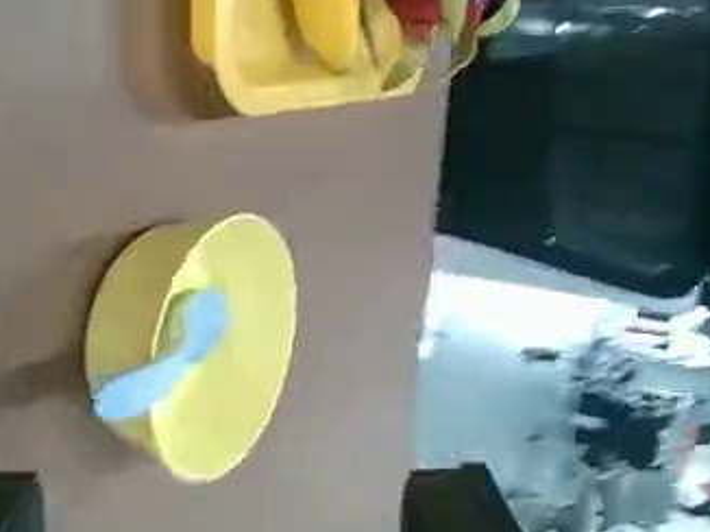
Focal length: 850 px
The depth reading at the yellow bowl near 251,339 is 41.9 cm.
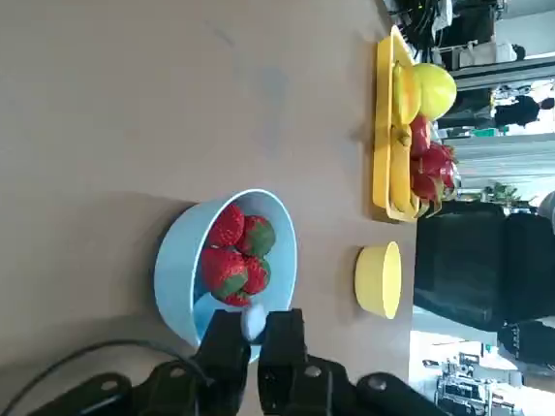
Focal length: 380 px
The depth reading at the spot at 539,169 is 588.8 cm.
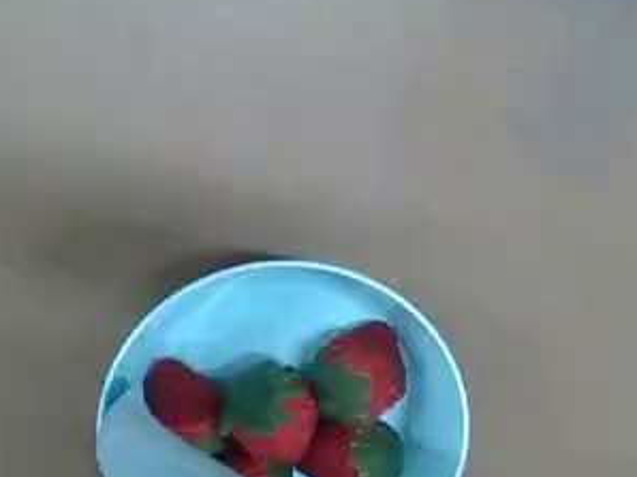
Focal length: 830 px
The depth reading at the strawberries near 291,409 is 26.8 cm.
